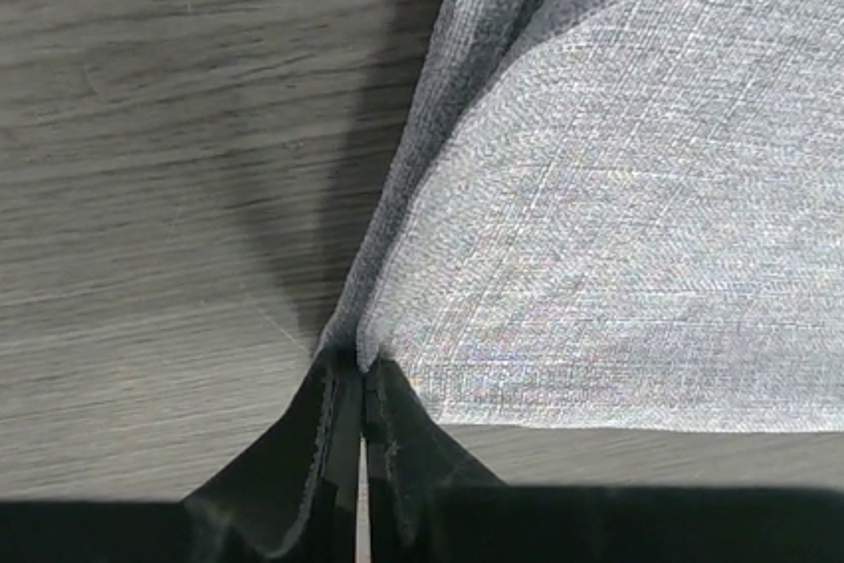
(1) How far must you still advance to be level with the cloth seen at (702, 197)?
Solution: 0.016 m
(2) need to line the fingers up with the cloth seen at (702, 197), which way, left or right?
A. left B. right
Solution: B. right
